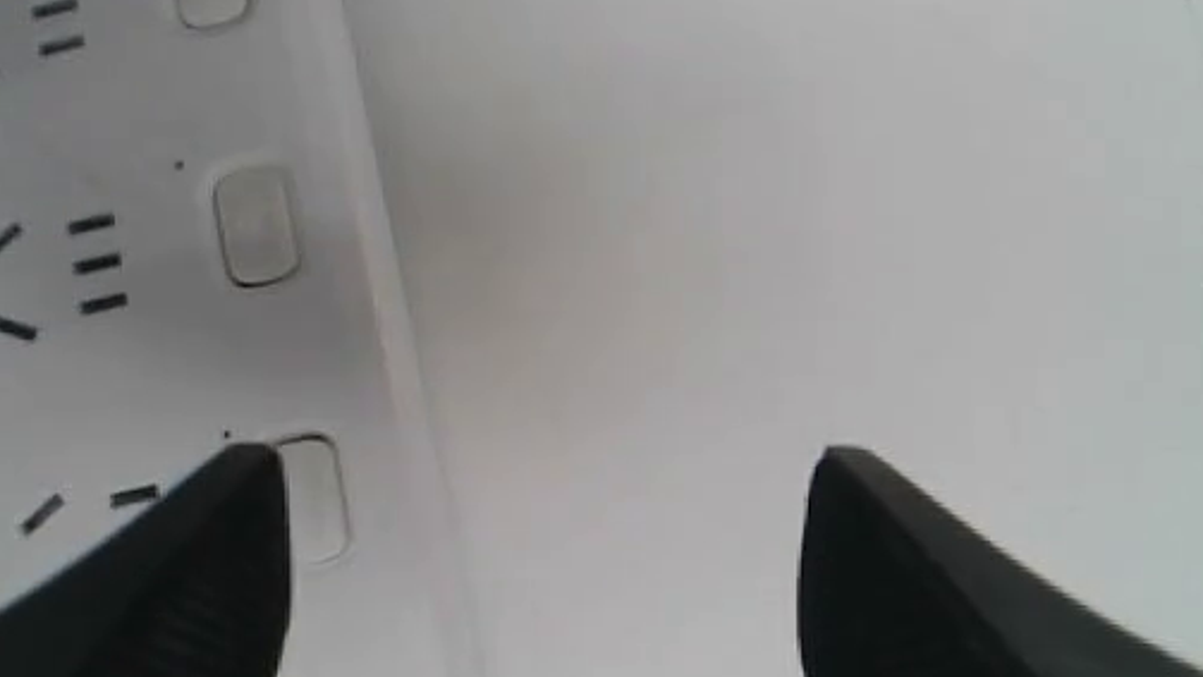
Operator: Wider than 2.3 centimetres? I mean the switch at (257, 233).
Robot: no
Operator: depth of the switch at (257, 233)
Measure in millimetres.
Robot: roughly 182 millimetres
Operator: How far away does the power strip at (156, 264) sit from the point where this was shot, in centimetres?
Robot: roughly 18.2 centimetres
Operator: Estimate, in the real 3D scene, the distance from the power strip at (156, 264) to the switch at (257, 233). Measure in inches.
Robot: roughly 0.6 inches
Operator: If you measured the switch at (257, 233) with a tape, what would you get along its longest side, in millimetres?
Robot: roughly 18 millimetres
